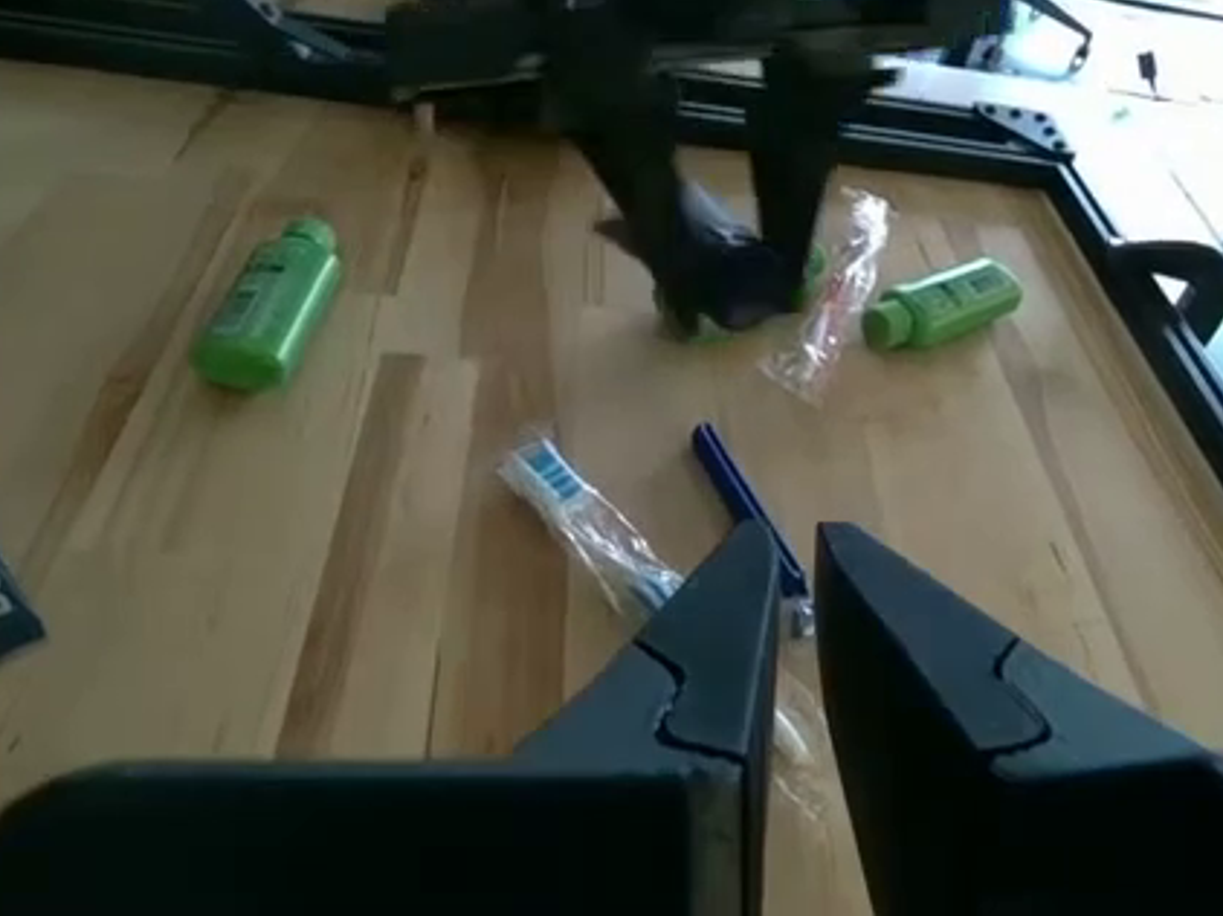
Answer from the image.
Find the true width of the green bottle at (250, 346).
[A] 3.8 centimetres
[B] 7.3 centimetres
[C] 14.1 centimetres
[A]

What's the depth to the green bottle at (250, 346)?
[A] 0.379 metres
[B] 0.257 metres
[A]

